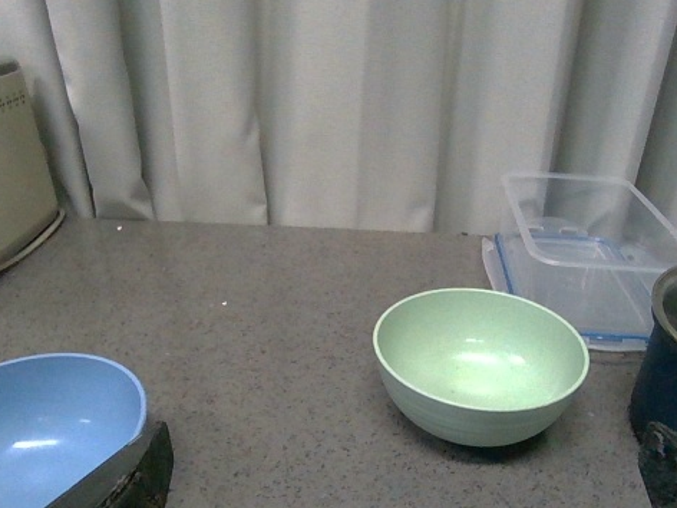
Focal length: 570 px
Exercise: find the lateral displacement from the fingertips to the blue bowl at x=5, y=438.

It's 222 millimeters left.

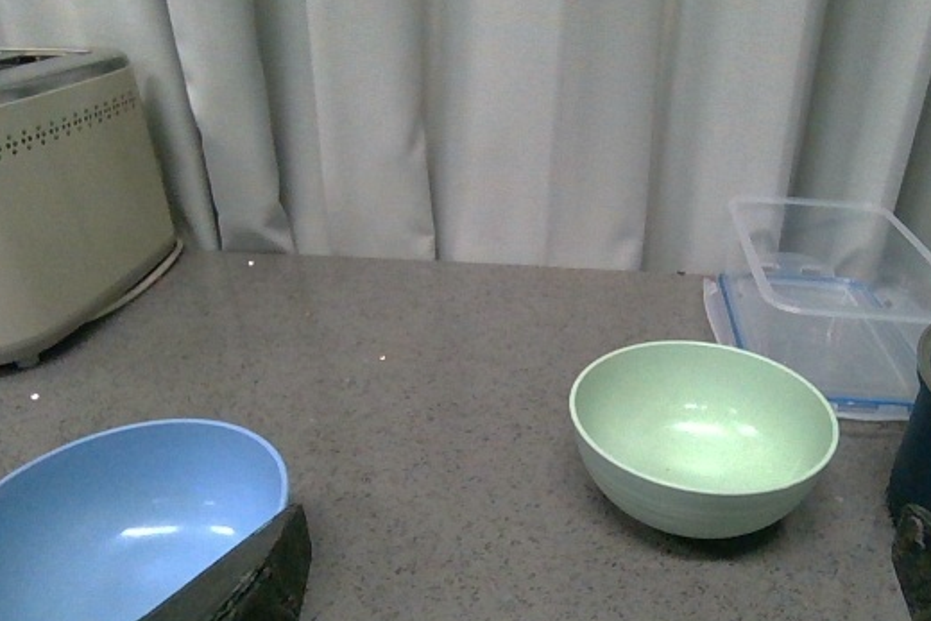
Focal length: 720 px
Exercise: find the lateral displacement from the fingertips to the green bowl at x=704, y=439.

It's 95 millimeters right.

